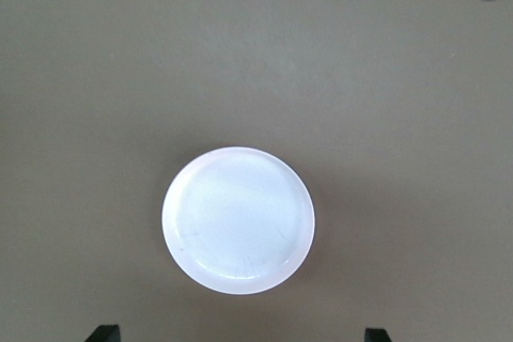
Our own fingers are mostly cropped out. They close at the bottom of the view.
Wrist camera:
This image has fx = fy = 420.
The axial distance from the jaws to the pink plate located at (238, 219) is 347 mm.
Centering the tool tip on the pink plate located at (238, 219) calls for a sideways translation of 29 mm left.
